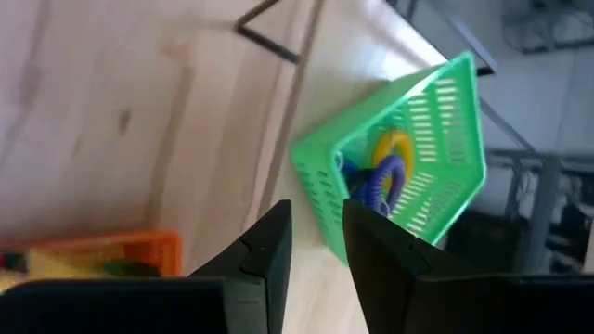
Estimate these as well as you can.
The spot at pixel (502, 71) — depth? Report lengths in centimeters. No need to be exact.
roughly 264 centimeters
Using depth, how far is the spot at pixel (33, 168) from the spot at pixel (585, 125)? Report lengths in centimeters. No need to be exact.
roughly 442 centimeters
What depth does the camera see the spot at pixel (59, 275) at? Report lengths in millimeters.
roughly 190 millimeters
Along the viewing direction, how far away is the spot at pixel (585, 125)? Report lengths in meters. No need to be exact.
roughly 3.17 meters
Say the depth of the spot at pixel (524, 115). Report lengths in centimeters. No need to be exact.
roughly 305 centimeters
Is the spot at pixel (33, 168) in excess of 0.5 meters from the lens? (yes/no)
no
